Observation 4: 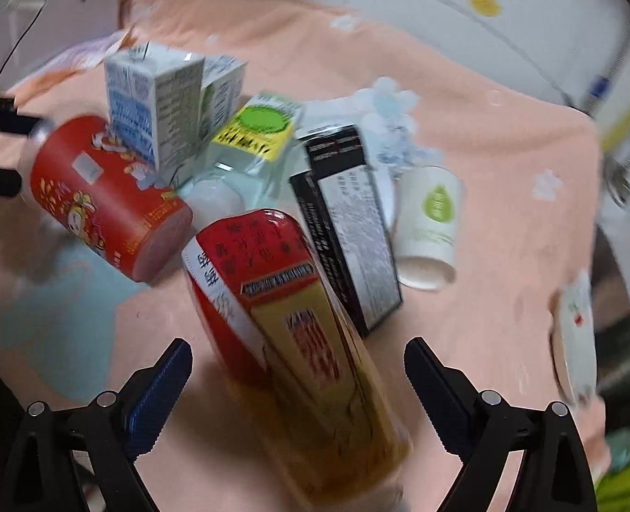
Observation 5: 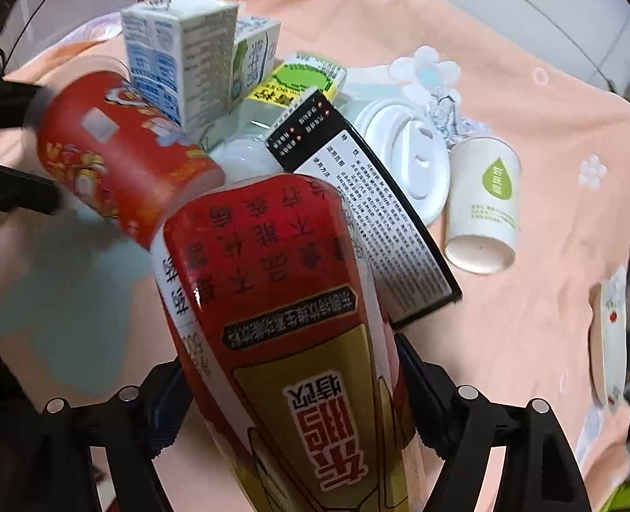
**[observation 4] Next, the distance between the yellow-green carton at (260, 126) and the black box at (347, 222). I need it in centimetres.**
About 11.4 centimetres.

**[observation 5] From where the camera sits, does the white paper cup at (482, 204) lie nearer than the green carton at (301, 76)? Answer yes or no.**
Yes.

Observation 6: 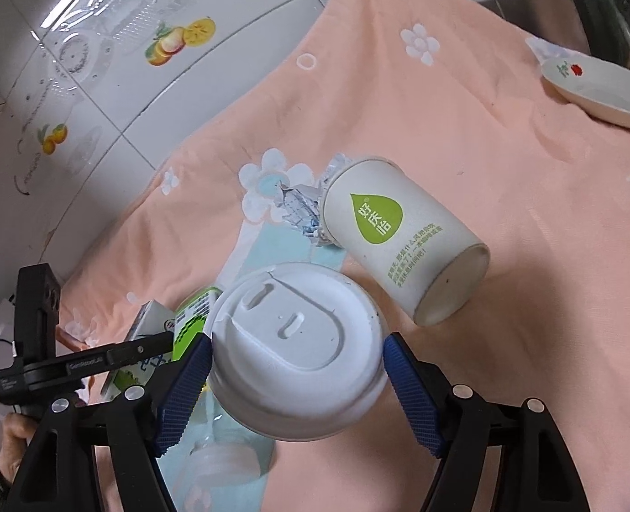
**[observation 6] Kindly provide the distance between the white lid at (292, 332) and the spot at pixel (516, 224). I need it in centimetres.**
About 15.2 centimetres.

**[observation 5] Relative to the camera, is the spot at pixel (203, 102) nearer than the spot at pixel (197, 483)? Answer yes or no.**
No.

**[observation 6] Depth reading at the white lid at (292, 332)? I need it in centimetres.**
About 12.1 centimetres.

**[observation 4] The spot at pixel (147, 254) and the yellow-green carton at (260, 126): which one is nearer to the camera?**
The spot at pixel (147, 254).

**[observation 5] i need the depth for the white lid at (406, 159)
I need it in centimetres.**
About 15.3 centimetres.

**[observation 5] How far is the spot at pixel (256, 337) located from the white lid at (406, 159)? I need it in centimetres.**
About 13.8 centimetres.

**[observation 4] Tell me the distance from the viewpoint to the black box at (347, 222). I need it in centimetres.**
About 15.8 centimetres.

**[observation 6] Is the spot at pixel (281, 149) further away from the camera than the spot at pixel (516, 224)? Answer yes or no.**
Yes.

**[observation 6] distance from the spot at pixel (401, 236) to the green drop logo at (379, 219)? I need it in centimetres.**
About 1.5 centimetres.

